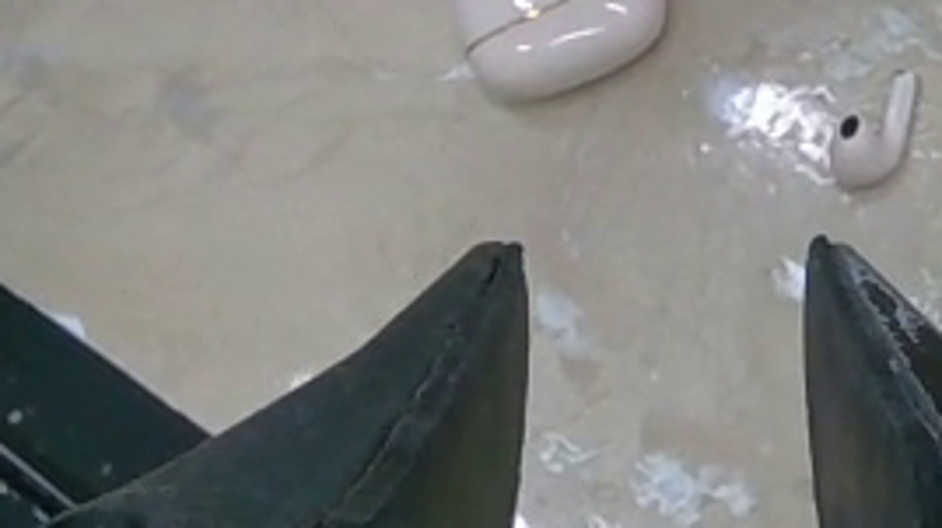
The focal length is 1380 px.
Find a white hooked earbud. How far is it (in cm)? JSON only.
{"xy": [866, 148], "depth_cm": 31.8}
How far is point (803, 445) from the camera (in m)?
0.316
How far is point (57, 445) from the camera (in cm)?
36.9
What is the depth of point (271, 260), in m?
0.367
